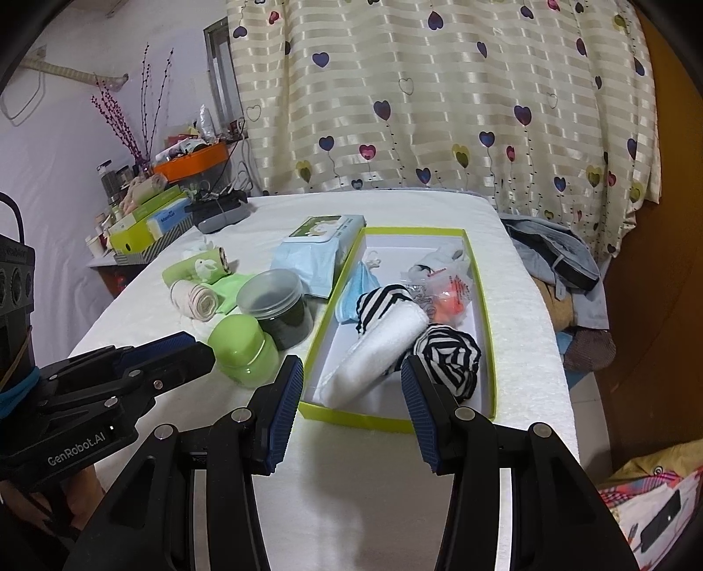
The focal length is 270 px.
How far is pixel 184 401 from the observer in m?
0.233

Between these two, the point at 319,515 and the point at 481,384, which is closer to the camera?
the point at 319,515

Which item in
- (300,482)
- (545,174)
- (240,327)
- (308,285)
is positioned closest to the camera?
(300,482)

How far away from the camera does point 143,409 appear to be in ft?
0.285

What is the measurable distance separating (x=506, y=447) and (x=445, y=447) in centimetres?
2.0

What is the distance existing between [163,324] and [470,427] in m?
0.419

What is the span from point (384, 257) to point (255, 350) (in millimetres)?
229

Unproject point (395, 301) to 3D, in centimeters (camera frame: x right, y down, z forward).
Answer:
(4.1, 0.6, 23.8)

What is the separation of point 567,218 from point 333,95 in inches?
32.19

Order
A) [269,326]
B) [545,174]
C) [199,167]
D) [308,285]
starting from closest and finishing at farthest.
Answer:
[269,326] → [308,285] → [545,174] → [199,167]

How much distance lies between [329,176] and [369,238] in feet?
1.551

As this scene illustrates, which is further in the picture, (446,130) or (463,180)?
(463,180)

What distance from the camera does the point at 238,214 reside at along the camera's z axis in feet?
1.983

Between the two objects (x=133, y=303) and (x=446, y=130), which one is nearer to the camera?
(x=133, y=303)

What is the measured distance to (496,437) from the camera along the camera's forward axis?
6.3cm

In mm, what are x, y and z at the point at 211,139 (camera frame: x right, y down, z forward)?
(-512, -578, 788)

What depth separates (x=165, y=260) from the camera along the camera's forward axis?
0.521 meters

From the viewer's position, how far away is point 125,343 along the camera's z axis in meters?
0.316

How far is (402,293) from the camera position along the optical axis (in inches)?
9.40

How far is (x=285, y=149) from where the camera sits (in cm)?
72.0

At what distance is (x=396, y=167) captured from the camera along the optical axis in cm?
76.2

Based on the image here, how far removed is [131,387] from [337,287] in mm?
229

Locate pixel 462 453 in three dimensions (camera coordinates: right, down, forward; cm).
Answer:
(3.2, 4.6, 6.3)
